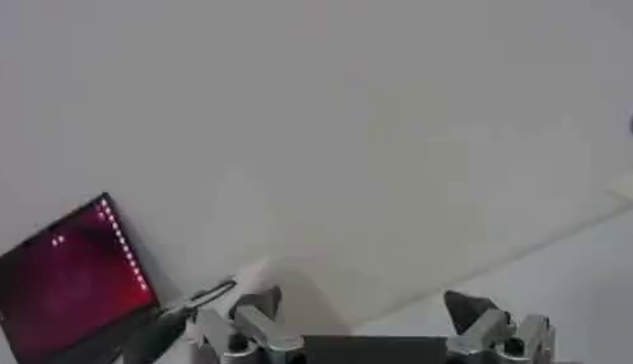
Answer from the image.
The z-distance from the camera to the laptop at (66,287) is 85 cm.
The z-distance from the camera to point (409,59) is 65 cm.
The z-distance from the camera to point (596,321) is 47 cm.
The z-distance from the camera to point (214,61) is 72 cm.
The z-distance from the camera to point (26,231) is 88 cm.
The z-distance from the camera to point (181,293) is 85 cm.
